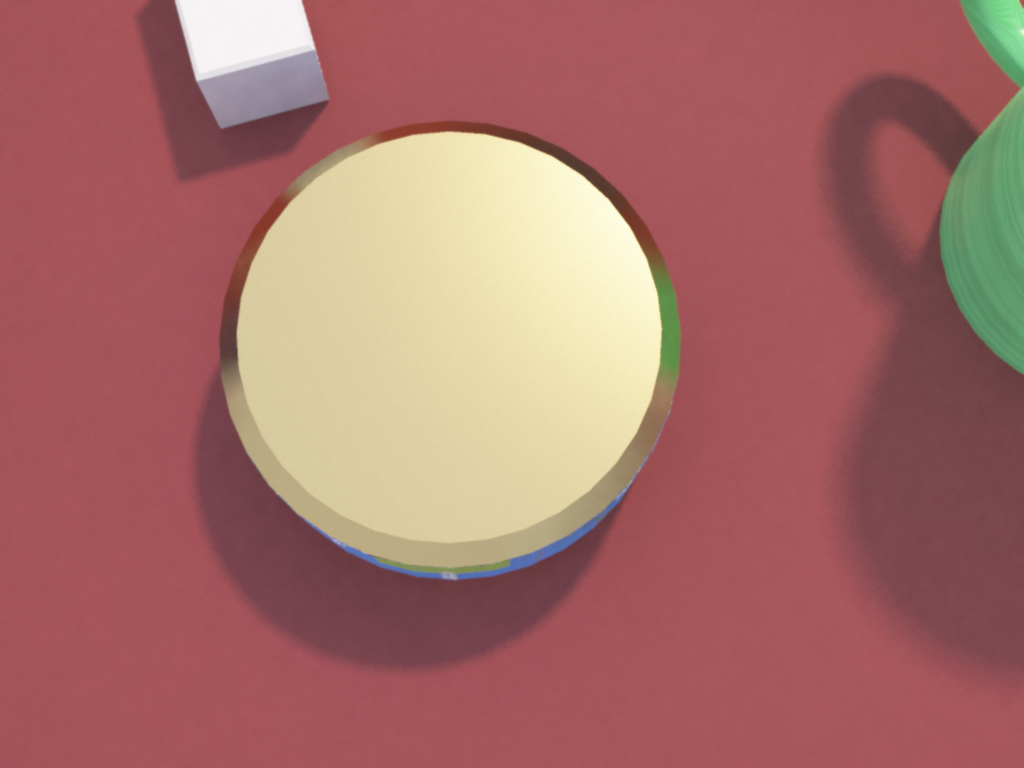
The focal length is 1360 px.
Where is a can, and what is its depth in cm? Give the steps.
Location: (450, 348)
Opposite edges: (260, 219), (638, 471)
Size in the image = √((638 - 260)² + (471 - 219)²) = 454 px
True size ≈ 8.4 cm
Depth = focal length × true size / size in the image = 1360 × 8.4 / 454 = 25.2 cm
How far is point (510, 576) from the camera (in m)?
0.273
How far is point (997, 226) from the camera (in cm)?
25.7
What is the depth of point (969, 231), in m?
0.271
